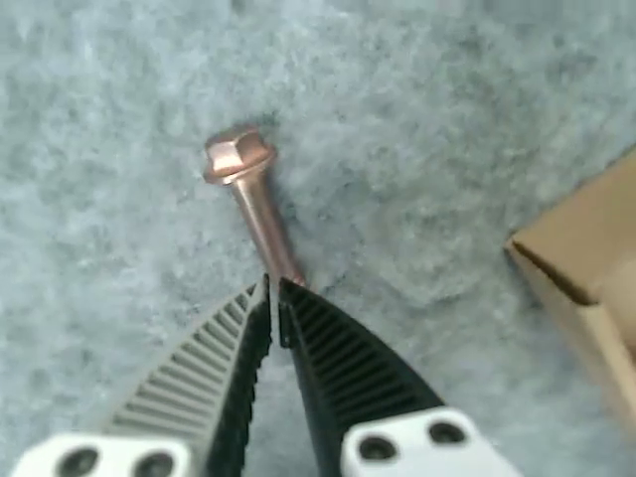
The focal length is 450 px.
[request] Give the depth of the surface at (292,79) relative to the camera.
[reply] 4.5 inches
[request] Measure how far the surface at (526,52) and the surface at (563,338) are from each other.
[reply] 3.5 inches
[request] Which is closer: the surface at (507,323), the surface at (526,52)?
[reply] The surface at (526,52)
